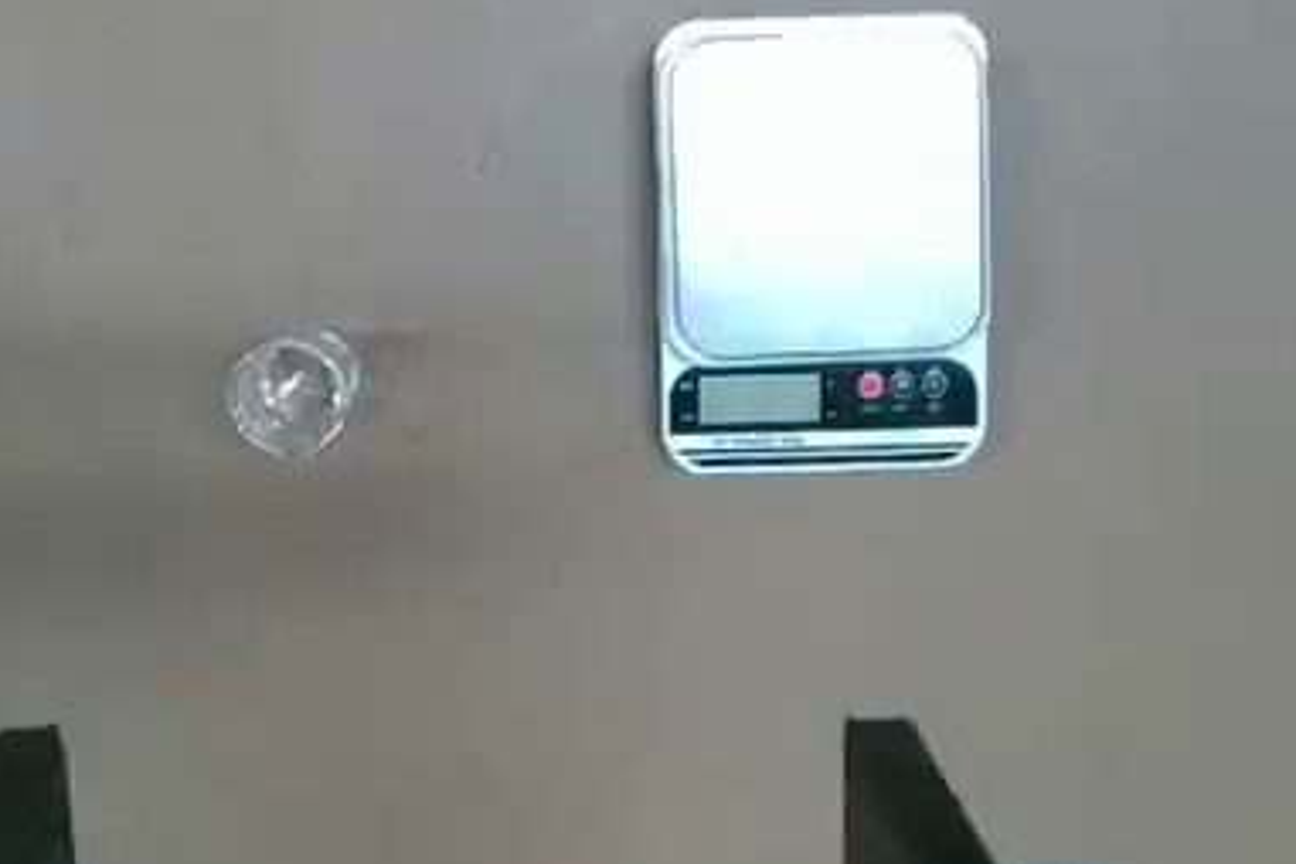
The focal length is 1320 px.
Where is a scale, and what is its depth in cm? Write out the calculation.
Position in the image: (818, 246)
Edge pixels: (823, 18), (823, 471)
Size in pixels = 471 - 18 = 453 px
True size ≈ 20.2 cm
Depth = focal length × true size / size in pixels = 1320 × 20.2 / 453 = 58.9 cm
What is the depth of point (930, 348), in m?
0.58
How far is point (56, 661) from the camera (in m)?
0.63
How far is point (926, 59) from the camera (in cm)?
56.6
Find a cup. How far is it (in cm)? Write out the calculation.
Position in the image: (290, 396)
Edge pixels: (226, 396), (358, 396)
Size in pixels = 358 - 226 = 132 px
True size ≈ 6.2 cm
Depth = focal length × true size / size in pixels = 1320 × 6.2 / 132 = 62.0 cm
